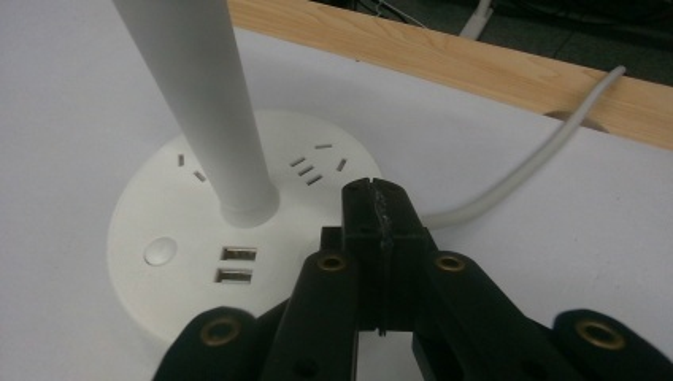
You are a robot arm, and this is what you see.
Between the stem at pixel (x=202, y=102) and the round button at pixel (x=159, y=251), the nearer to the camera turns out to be the stem.
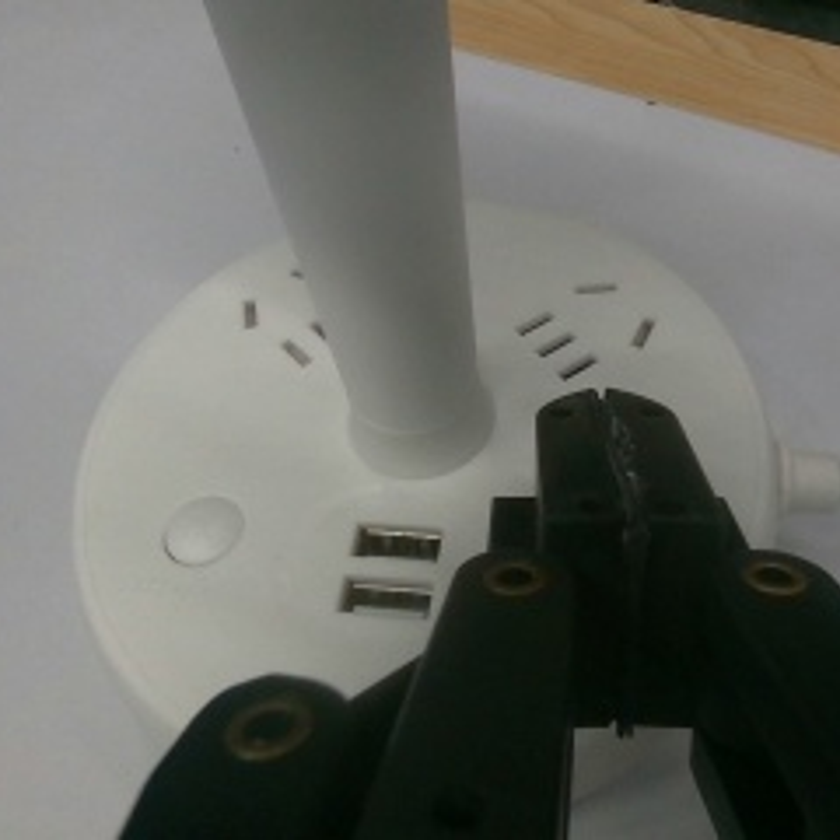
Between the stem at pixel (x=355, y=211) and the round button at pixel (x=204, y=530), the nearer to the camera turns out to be the stem.
